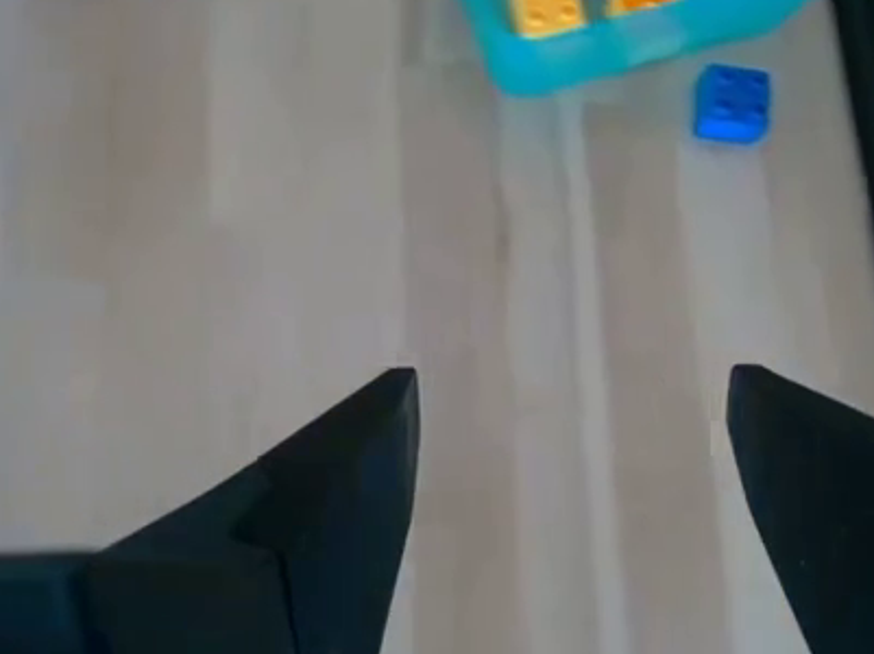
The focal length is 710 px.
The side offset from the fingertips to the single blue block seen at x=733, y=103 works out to 0.106 m to the right.
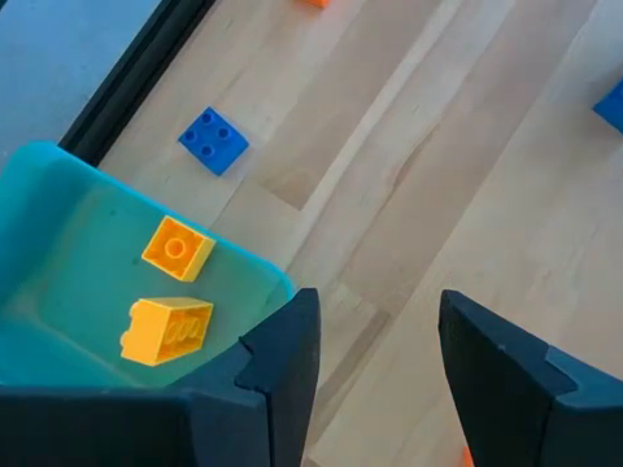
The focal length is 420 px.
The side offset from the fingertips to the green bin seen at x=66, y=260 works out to 0.210 m to the left.
